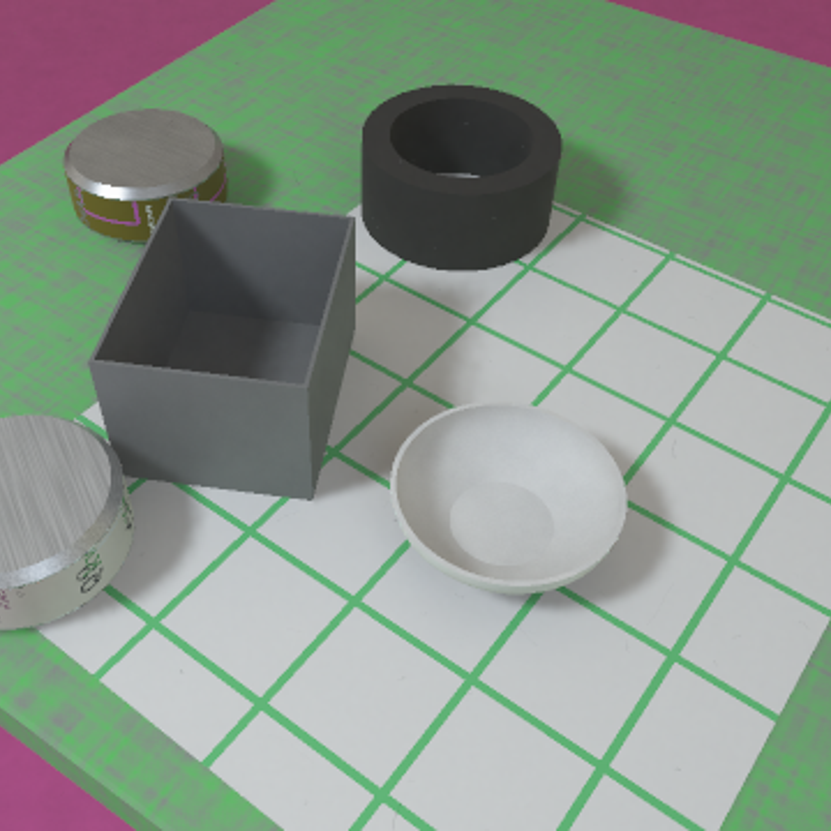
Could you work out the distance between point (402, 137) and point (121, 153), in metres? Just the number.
0.15
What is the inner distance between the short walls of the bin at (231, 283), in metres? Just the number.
0.10
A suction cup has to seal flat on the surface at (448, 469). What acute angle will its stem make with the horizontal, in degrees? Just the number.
58
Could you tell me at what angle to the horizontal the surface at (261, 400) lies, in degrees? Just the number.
90
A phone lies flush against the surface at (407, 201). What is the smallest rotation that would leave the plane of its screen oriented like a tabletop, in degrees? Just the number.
90
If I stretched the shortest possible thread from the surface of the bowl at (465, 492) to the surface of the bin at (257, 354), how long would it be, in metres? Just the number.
0.03
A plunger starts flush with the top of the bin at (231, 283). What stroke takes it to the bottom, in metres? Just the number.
0.07
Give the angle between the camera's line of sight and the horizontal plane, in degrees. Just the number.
47
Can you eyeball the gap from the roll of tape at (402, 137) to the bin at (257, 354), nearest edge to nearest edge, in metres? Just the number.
0.06
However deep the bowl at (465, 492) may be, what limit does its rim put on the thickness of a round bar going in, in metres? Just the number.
0.09
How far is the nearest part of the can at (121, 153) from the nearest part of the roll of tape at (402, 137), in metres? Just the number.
0.07
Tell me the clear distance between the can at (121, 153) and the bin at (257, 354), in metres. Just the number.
0.06
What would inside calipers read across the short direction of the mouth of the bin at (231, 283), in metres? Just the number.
0.08
